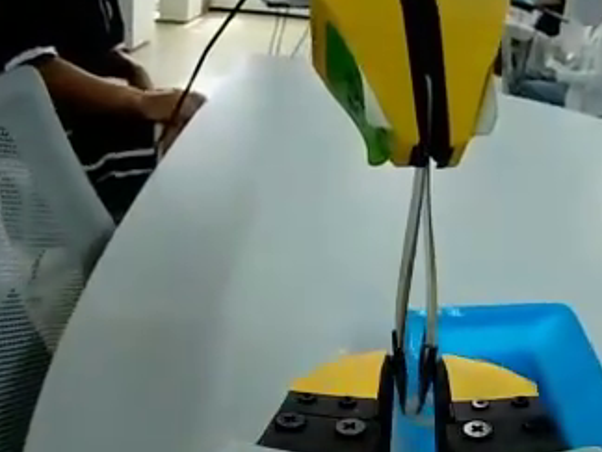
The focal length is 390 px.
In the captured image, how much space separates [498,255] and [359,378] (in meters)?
0.286

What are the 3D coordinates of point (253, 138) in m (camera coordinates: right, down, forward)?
(-0.059, -0.101, 0.461)

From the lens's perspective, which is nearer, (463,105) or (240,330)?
(463,105)

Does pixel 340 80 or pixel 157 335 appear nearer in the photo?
pixel 340 80

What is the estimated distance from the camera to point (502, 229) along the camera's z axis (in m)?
0.358

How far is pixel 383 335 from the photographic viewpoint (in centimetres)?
26.4

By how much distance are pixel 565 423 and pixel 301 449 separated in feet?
0.713

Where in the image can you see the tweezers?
[415,255]

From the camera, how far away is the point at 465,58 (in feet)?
0.245

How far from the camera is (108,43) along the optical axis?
0.861 m

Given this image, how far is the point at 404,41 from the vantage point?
2.95 inches

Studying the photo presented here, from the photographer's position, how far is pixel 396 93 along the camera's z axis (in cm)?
7.3

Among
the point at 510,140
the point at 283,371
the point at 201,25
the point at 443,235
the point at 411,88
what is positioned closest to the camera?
the point at 411,88

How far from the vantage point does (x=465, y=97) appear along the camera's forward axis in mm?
73

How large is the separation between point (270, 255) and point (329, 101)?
1.085 feet

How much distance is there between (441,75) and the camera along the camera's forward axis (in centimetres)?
7.6

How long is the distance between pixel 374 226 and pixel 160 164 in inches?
9.19

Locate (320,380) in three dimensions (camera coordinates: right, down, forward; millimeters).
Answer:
(3, 40, 97)
